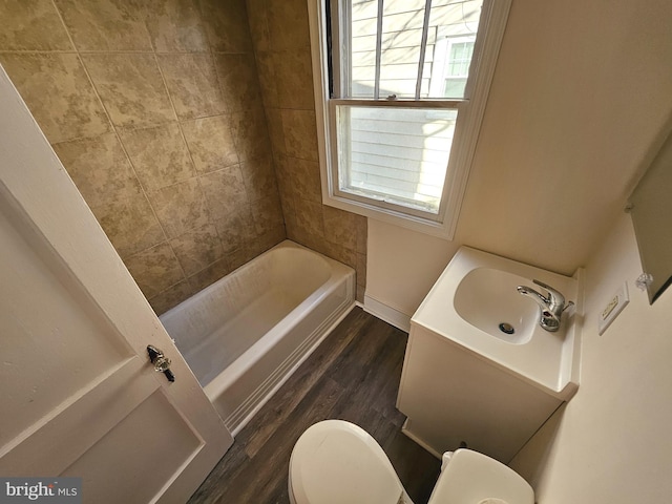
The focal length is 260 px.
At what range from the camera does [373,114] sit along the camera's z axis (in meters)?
1.27

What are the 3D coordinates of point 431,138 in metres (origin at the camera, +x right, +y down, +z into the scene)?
(0.43, -0.51, 1.15)

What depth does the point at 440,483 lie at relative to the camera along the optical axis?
0.68 metres

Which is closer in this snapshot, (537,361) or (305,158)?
(537,361)

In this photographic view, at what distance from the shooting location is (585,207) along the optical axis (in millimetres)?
911

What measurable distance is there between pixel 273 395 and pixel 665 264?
1.59 meters

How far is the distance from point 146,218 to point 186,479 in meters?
1.21

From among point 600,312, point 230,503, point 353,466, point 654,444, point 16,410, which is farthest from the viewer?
point 230,503

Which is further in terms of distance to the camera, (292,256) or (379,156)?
(292,256)

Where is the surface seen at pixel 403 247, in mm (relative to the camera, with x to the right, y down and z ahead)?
(394, -27, 1486)

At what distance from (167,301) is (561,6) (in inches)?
84.1

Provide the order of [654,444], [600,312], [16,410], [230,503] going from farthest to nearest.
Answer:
[230,503]
[600,312]
[16,410]
[654,444]

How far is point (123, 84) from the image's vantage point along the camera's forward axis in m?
1.10

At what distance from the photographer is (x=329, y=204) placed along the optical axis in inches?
64.0

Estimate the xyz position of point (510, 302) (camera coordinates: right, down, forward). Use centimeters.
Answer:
(74, 22, 108)

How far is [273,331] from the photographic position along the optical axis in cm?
145

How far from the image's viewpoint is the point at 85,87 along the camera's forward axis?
3.34ft

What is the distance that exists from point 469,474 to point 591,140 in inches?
42.0

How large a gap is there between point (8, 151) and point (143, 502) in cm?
118

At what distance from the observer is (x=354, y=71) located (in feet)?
4.08

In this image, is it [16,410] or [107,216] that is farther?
[107,216]

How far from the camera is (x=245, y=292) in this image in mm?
1937

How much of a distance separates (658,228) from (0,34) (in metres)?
1.94
